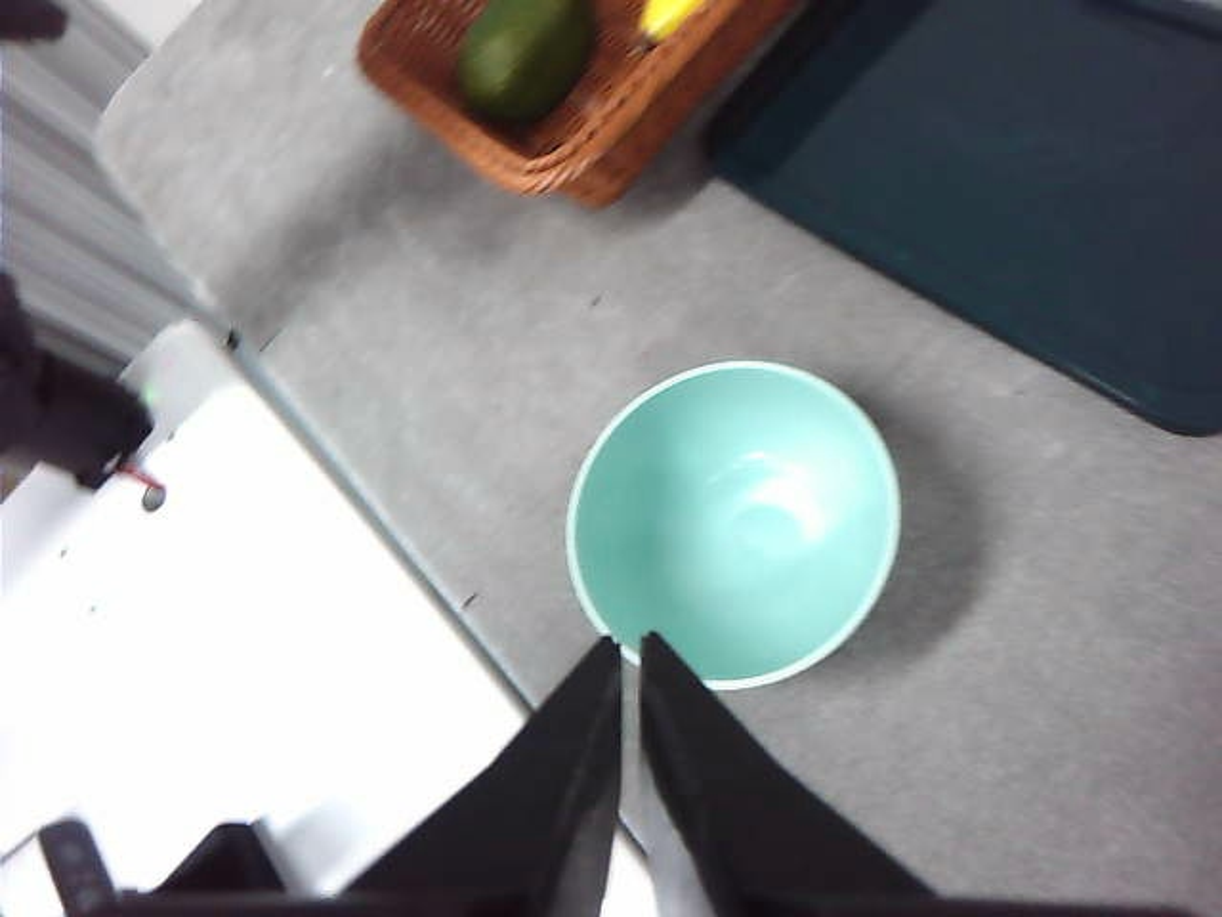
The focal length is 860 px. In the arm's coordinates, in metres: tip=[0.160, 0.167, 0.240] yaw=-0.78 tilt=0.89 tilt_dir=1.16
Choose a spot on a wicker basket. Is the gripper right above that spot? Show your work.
Wicker basket: at (587, 151)
Where the gripper would land: (878, 787)
Error right in the picture ≈ -0.086 m
Error up in the picture ≈ 0.259 m
Picture right, in the arm's axes = (cos(yaw), sin(yaw)) = (cos(-0.78), sin(-0.78)) = (0.711, -0.703)
Picture up, in the arm's axes = (-sin(yaw), cos(yaw)) = (0.703, 0.711)
Move = error right × picture right + error up × picture up = -0.086 × (0.711, -0.703) + 0.259 × (0.703, 0.711) = (0.121, 0.245) m
New position = tip + move = (0.160, 0.167) + (0.121, 0.245) = (0.281, 0.412) m
Distance to move = √(0.121² + 0.245²) = 0.273 m
Lined up (within 0.02 m)? 0.273 ≥ 0.02, so no
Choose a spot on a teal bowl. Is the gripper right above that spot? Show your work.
Teal bowl: at (736, 501)
Where the gripper would land: (878, 787)
Error right in the picture ≈ -0.044 m
Error up in the picture ≈ 0.111 m
Picture right, in the arm's axes = (cos(yaw), sin(yaw)) = (cos(-0.78), sin(-0.78)) = (0.711, -0.703)
Picture up, in the arm's axes = (-sin(yaw), cos(yaw)) = (0.703, 0.711)
Move = error right × picture right + error up × picture up = -0.044 × (0.711, -0.703) + 0.111 × (0.703, 0.711) = (0.047, 0.110) m
New position = tip + move = (0.160, 0.167) + (0.047, 0.110) = (0.207, 0.277) m
Distance to move = √(0.047² + 0.110²) = 0.120 m
Lined up (within 0.02 m)? 0.120 ≥ 0.02, so no
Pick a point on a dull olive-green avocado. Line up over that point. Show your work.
Dull olive-green avocado: at (524, 52)
Where the gripper would land: (878, 787)
Error right in the picture ≈ -0.130 m
Error up in the picture ≈ 0.355 m
Picture right, in the arm's axes = (cos(yaw), sin(yaw)) = (cos(-0.78), sin(-0.78)) = (0.711, -0.703)
Picture up, in the arm's axes = (-sin(yaw), cos(yaw)) = (0.703, 0.711)
Move = error right × picture right + error up × picture up = -0.130 × (0.711, -0.703) + 0.355 × (0.703, 0.711) = (0.157, 0.344) m
New position = tip + move = (0.160, 0.167) + (0.157, 0.344) = (0.317, 0.511) m
Distance to move = √(0.157² + 0.344²) = 0.378 m
Lined up before the move (within 0.02 m)? 0.378 ≥ 0.02, so no
